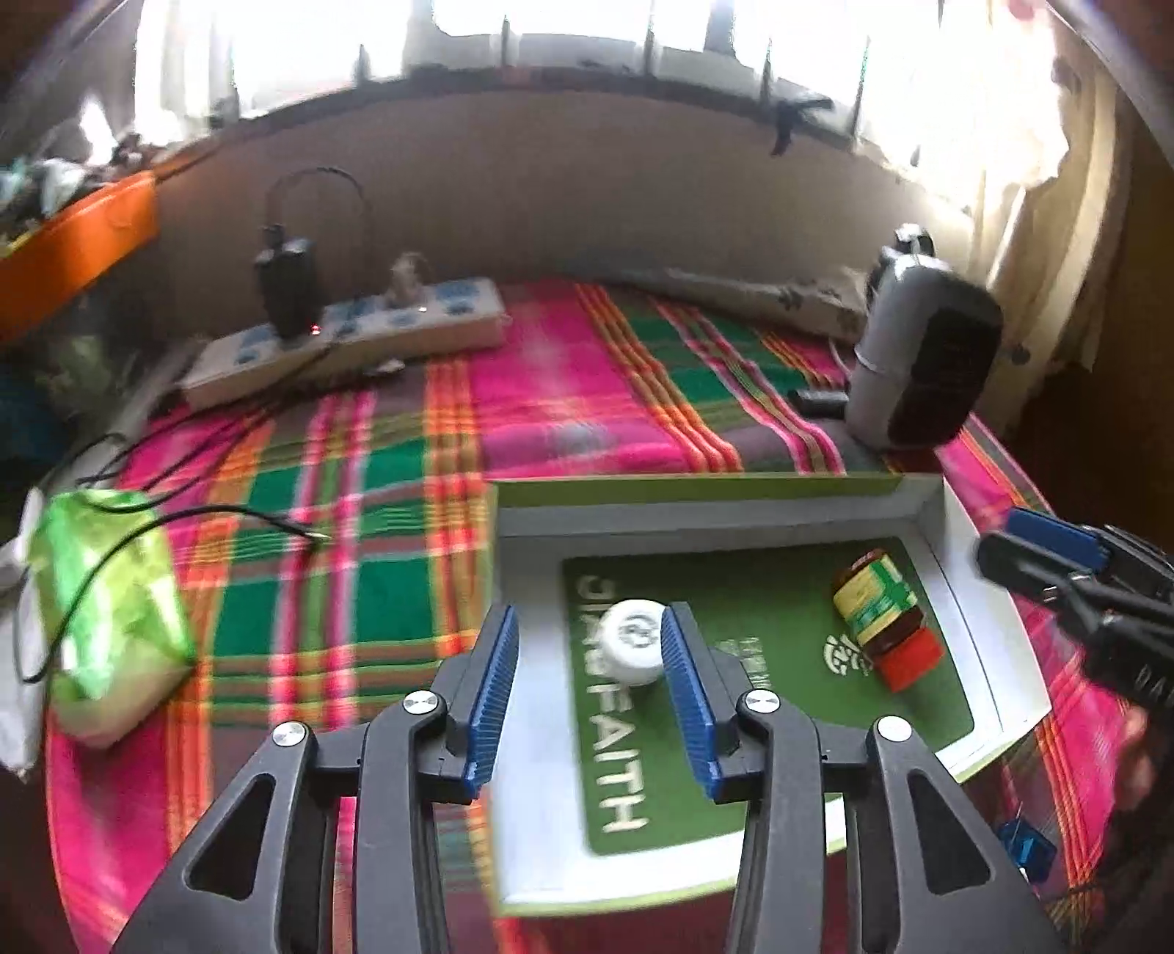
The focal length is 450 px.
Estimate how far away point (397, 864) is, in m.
0.04
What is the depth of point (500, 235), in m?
0.38
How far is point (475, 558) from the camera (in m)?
0.18
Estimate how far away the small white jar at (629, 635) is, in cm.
15.5
